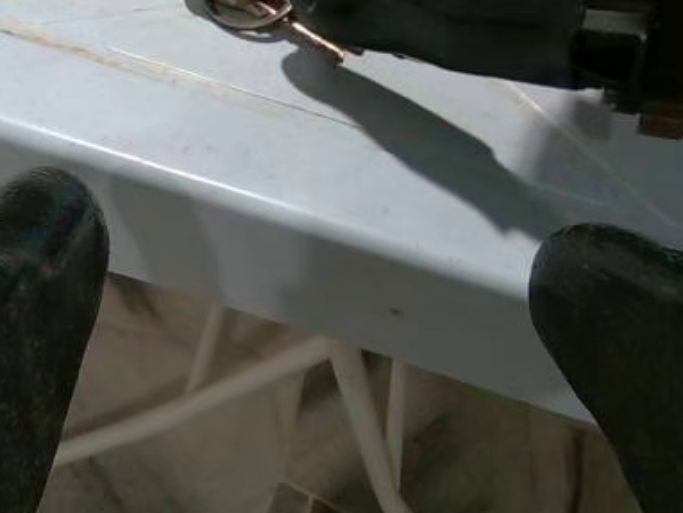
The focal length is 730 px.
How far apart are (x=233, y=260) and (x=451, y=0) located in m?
0.07

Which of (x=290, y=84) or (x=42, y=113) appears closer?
(x=42, y=113)

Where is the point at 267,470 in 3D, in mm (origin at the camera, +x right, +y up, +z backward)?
(-88, -247, -852)

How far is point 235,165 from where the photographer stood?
0.510 feet

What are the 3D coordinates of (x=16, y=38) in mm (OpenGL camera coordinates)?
(-75, 50, -159)

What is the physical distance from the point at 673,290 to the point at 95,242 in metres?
0.07

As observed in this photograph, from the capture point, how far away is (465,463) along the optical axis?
0.91 metres

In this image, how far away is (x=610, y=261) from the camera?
0.09m

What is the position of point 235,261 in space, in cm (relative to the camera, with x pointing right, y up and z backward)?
(-2.4, -0.1, -16.2)

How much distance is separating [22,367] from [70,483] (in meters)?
0.81

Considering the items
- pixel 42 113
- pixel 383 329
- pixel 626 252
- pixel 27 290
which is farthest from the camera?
pixel 383 329

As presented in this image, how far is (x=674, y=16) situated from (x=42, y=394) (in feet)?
0.41

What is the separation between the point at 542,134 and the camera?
0.626 ft

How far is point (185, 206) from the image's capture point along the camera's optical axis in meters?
0.15

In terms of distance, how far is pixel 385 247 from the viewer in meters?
0.15

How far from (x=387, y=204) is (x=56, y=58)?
83 millimetres

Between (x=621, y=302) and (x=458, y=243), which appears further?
(x=458, y=243)

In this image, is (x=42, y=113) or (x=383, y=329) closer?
(x=42, y=113)

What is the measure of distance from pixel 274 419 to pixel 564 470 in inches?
14.29

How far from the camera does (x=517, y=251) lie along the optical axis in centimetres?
16.4

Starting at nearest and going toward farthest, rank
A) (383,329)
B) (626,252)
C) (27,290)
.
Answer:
(27,290) < (626,252) < (383,329)

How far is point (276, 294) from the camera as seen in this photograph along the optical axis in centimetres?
16.8

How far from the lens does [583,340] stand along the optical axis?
9.4 centimetres
